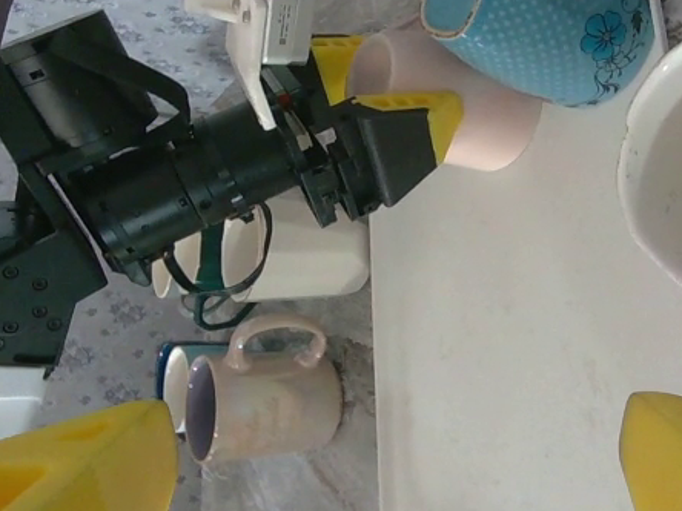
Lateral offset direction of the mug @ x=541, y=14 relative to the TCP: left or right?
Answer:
right
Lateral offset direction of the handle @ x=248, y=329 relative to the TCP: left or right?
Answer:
left
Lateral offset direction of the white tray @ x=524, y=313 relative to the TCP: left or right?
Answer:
right
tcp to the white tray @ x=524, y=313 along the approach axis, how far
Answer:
23.3 centimeters
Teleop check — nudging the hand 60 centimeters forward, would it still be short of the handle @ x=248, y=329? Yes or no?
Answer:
no
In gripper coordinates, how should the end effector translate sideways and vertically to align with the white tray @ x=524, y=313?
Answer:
right 8.1 centimeters, down 14.9 centimeters
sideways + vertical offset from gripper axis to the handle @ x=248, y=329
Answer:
left 11.8 centimeters, down 23.4 centimeters
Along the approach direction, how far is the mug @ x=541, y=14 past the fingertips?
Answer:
22.1 centimeters
